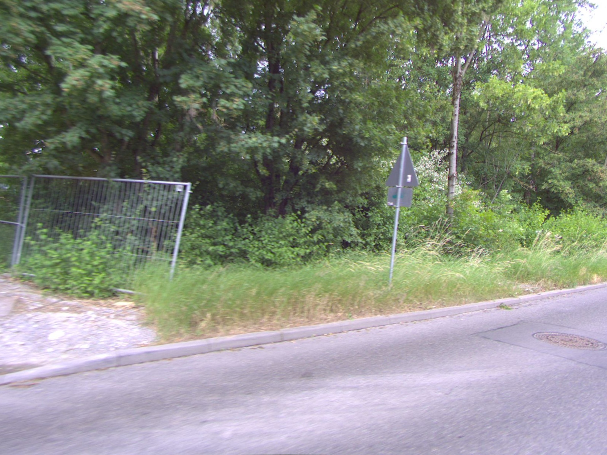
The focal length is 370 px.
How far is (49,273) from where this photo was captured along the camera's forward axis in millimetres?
5978

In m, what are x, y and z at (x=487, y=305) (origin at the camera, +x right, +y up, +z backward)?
(3.63, -1.47, -7.54)

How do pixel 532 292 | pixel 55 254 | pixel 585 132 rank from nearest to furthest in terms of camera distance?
pixel 55 254 → pixel 532 292 → pixel 585 132

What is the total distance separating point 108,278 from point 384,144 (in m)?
5.97

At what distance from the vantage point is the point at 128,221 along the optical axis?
6.80 m

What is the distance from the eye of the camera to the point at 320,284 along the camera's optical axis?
5920 millimetres

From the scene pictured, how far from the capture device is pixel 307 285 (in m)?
5.89

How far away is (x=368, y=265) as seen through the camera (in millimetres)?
7704

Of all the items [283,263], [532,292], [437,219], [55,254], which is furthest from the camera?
[437,219]

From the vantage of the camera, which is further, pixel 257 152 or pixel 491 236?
pixel 491 236

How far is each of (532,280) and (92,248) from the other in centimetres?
1005

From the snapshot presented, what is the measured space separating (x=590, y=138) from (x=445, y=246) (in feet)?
57.4

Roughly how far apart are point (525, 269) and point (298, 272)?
7.63 meters

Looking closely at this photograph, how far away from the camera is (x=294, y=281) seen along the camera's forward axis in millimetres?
5717

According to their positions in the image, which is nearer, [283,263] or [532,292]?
[283,263]

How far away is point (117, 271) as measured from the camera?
627 centimetres

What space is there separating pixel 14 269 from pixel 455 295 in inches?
329

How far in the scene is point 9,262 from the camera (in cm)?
725

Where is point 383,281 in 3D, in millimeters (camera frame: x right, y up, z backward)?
(1473, -972, -6995)

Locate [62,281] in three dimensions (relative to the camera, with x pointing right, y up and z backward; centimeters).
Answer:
(-392, -84, -591)

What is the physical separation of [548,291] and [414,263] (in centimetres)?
356

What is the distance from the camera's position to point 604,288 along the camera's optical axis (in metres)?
10.0

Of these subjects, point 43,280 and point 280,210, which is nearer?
point 43,280
